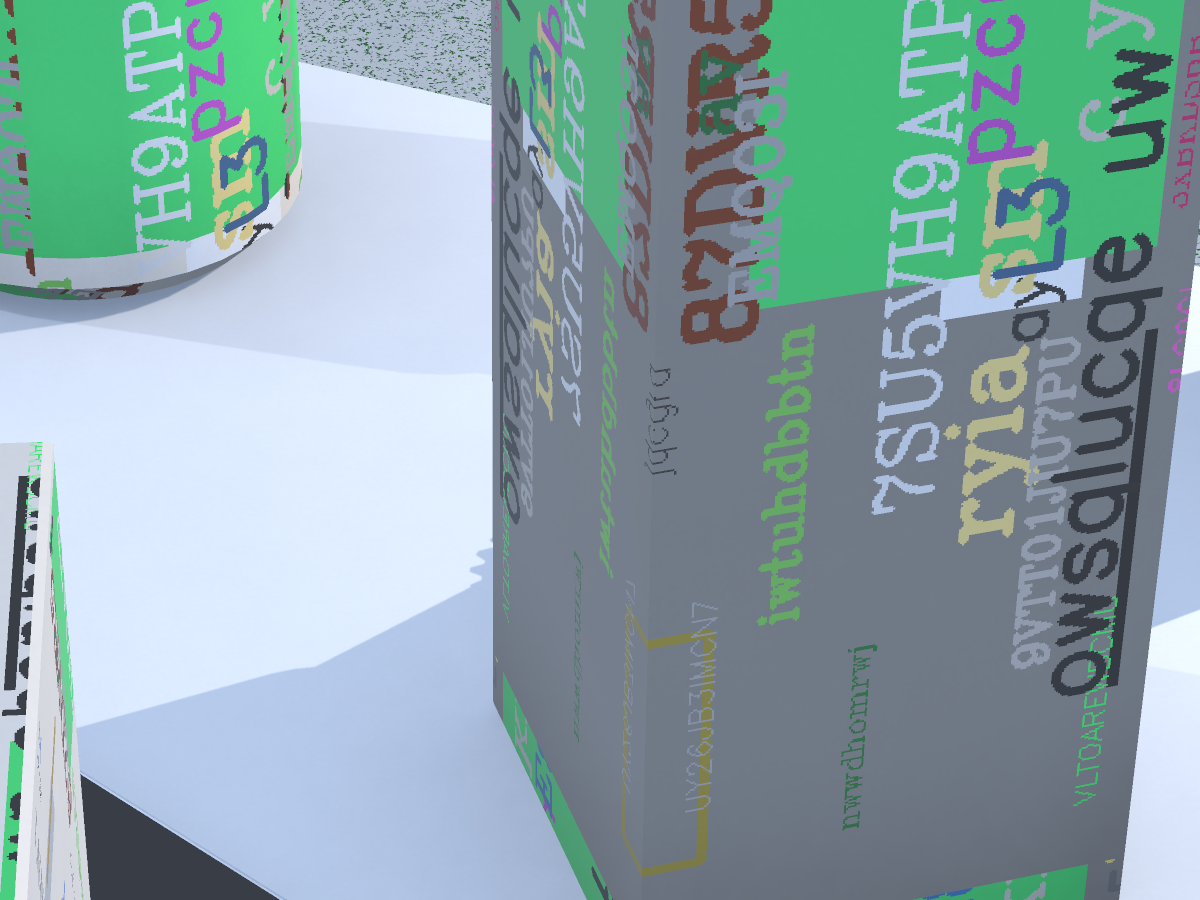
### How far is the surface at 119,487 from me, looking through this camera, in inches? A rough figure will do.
About 24 in.

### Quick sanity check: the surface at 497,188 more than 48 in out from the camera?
No.

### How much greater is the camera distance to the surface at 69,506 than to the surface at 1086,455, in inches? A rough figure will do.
About 5 in.

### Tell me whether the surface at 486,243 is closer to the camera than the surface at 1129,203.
No.

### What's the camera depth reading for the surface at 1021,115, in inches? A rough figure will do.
About 18 in.

